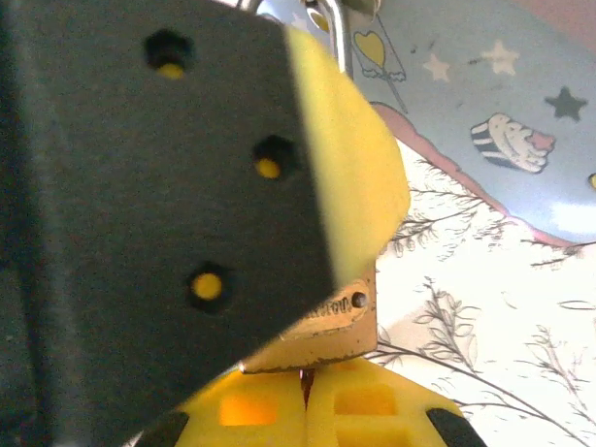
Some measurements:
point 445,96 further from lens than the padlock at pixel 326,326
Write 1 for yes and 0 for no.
1
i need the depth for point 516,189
The range from the camera to point 516,189 is 109 mm.
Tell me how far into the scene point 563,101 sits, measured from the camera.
Point 563,101 is at a depth of 113 mm.
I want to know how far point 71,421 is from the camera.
Point 71,421 appears at a camera distance of 37 mm.
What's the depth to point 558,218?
Along the camera's viewing axis, point 558,218 is 106 mm out.
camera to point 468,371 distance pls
Point 468,371 sits 99 mm from the camera.
